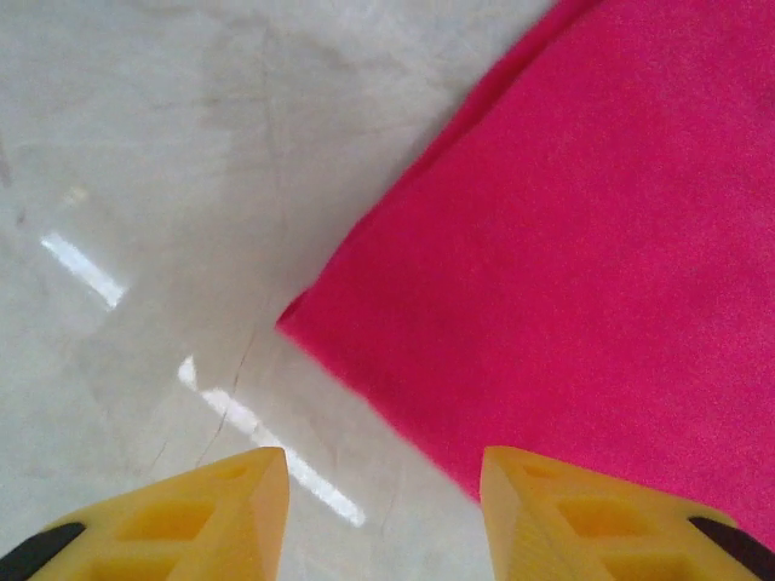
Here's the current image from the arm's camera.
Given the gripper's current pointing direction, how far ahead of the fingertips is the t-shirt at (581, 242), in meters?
Roughly 0.034 m

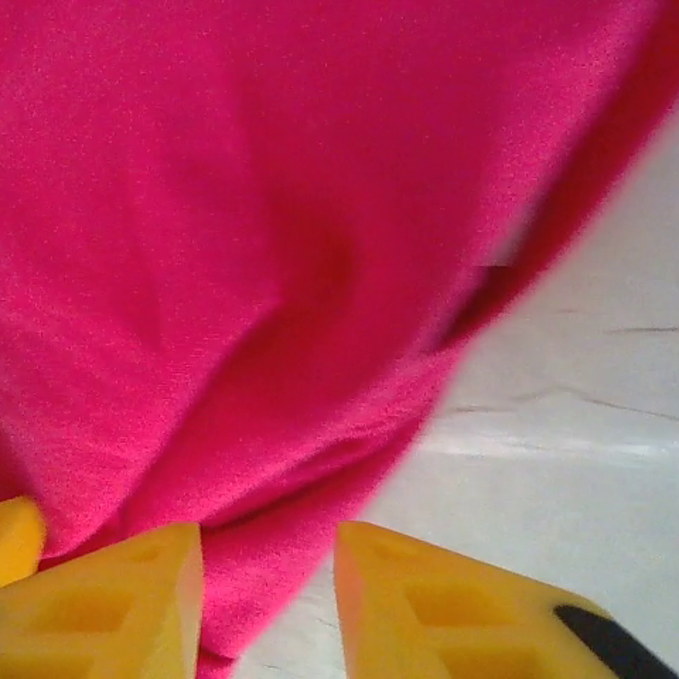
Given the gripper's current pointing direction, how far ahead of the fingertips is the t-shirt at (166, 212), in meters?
Roughly 0.068 m

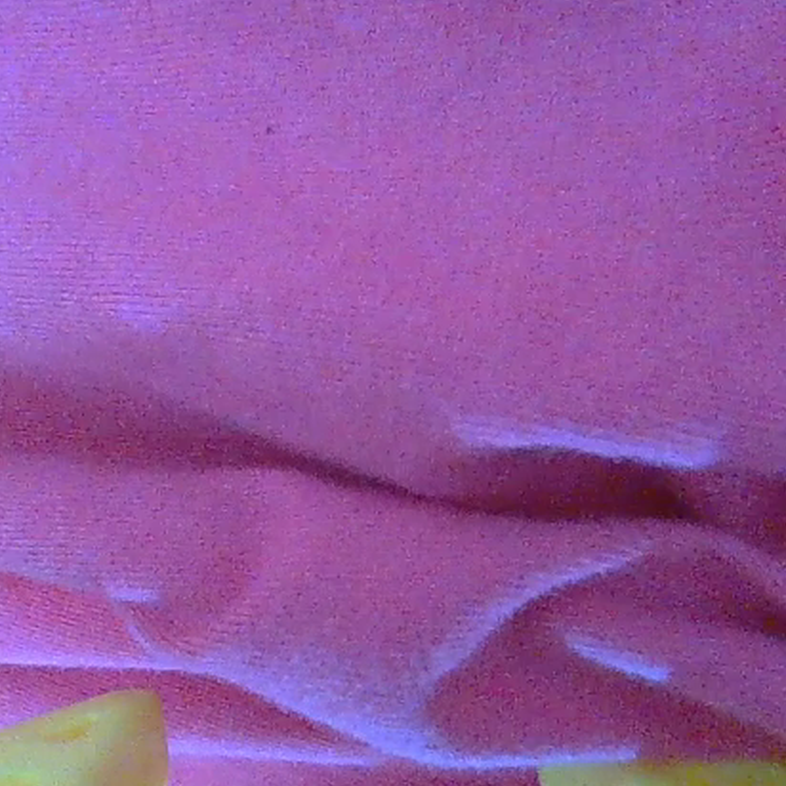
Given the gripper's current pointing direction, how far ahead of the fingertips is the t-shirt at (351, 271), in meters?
Roughly 0.005 m

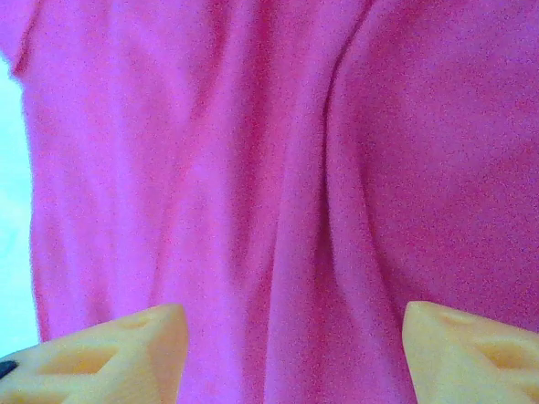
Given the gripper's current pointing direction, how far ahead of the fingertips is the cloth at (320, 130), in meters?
Roughly 0.051 m

